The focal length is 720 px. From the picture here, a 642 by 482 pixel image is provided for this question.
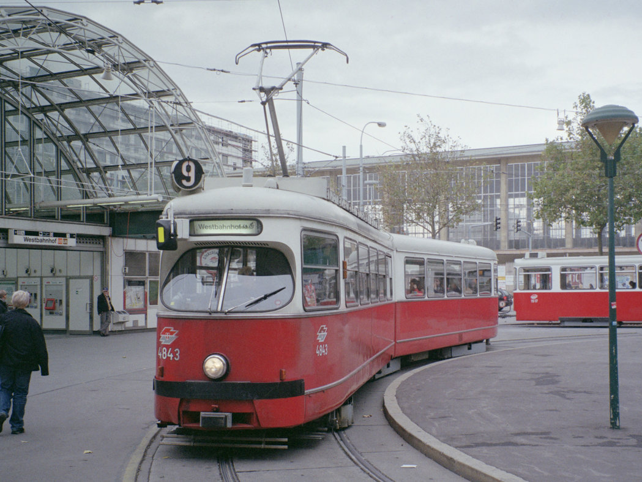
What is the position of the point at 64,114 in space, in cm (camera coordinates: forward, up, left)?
(2463, 428, 866)

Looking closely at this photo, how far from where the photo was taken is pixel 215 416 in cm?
701

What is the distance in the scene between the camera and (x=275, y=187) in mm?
8322

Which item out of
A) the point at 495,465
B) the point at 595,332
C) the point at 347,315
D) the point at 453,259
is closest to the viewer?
the point at 495,465

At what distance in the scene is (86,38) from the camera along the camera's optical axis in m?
20.9

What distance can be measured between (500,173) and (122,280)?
134 feet

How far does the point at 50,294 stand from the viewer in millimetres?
27028

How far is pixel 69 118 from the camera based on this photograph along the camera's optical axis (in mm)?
24848

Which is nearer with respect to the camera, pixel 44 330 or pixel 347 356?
pixel 347 356

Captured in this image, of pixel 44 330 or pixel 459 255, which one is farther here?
pixel 44 330

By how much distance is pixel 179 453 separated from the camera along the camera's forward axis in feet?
25.1

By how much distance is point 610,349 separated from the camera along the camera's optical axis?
8360 millimetres

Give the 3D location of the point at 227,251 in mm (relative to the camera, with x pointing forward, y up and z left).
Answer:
(7474, -107, 957)

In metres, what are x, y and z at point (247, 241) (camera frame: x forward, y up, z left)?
(7.43, -0.01, 0.75)

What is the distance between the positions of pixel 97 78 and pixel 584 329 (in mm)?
19958

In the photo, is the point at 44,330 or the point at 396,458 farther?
the point at 44,330

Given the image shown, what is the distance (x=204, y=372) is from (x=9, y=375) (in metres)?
2.96

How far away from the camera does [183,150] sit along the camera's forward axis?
1013 inches

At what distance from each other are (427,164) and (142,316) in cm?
1707

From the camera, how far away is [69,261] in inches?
1057

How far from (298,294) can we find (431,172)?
30.8 metres

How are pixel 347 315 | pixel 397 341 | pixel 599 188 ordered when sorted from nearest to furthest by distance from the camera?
pixel 347 315 < pixel 397 341 < pixel 599 188

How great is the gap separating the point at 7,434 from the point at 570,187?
33.0 m
